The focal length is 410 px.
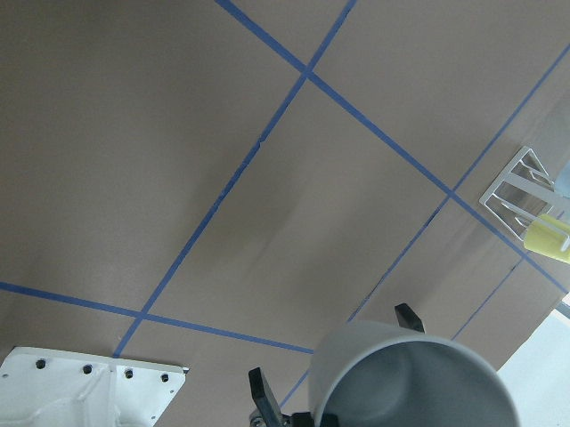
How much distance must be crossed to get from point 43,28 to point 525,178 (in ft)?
2.766

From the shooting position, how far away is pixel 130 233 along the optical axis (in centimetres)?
50.8

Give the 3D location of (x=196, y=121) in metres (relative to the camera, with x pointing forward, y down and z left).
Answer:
(0.475, -0.108, 0.102)

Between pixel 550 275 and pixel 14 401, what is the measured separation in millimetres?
1229

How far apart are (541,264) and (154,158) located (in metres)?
1.021

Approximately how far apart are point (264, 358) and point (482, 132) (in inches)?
21.52

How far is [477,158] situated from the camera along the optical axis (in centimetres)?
73.4

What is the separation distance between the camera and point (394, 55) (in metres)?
0.550

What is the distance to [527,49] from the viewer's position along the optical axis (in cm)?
65.3

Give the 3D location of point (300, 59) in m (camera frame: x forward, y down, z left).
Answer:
(0.493, -0.187, -0.018)

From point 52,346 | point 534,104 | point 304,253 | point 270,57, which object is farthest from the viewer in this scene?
point 534,104

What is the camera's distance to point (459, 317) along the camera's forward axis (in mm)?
1005

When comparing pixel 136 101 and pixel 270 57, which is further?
pixel 270 57

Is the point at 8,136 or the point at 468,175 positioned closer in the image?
the point at 8,136

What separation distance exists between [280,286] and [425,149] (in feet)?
1.056

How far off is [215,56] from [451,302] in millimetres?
777

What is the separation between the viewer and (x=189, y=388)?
69.5 centimetres

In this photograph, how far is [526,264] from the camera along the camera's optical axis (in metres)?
1.026

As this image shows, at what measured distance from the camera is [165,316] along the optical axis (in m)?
0.597

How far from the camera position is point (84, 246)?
489 millimetres

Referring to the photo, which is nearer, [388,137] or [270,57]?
[270,57]

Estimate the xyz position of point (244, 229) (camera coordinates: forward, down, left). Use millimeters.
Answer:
(581, 18, 58)

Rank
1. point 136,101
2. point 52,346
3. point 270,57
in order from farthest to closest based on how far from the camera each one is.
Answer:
point 52,346 > point 270,57 > point 136,101
